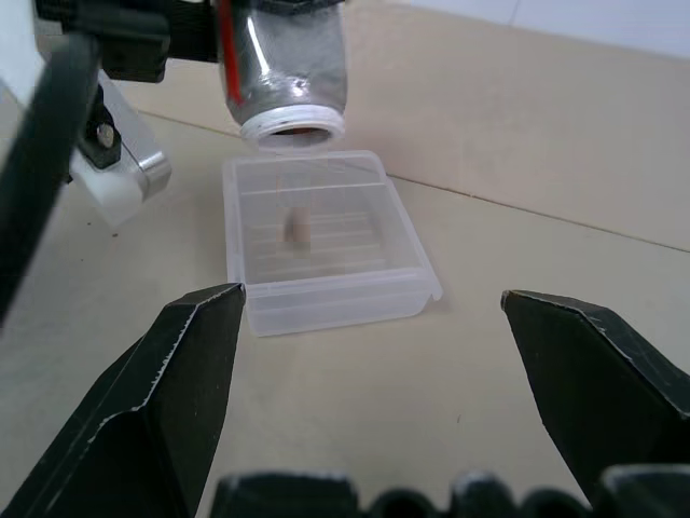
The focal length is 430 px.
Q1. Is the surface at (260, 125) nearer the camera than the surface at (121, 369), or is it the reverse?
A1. the surface at (121, 369)

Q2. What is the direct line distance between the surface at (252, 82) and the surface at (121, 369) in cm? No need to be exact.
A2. around 12 centimeters

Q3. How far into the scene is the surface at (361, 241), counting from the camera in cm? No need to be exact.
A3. around 26 centimeters

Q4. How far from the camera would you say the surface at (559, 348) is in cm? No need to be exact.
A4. around 8 centimeters

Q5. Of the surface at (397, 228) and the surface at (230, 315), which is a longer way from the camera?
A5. the surface at (397, 228)

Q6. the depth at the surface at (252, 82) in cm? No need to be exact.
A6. around 15 centimeters

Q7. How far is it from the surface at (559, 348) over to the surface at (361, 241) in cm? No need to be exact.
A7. around 18 centimeters

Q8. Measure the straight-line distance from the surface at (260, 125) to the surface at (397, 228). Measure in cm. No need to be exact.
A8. around 13 centimeters

